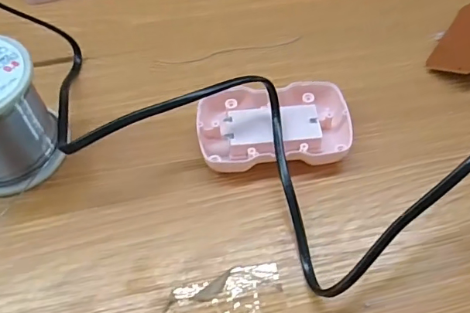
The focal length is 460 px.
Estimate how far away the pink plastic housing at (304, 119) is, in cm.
27.4
